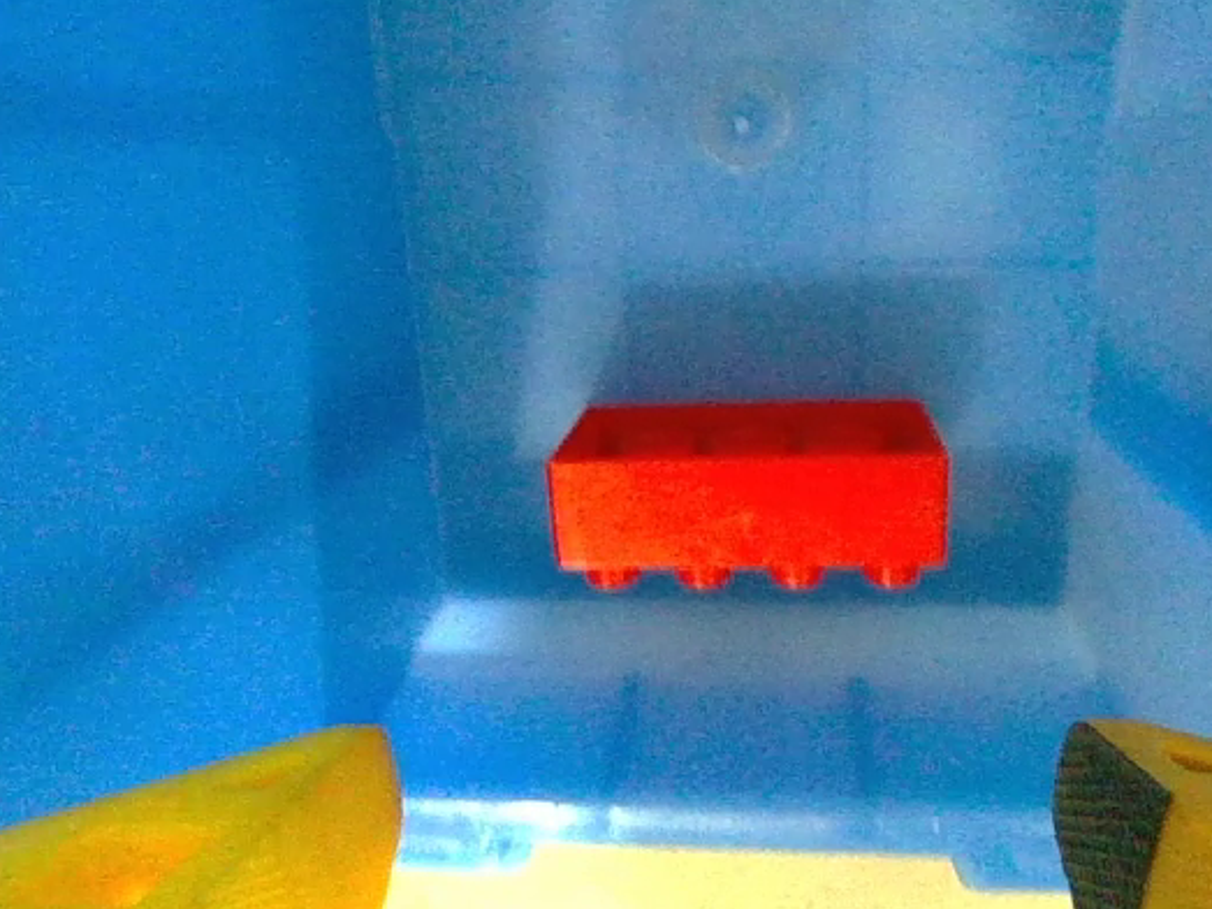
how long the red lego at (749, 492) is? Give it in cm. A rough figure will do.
Best guess, 6 cm.

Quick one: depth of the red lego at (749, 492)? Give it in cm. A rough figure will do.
15 cm or so.

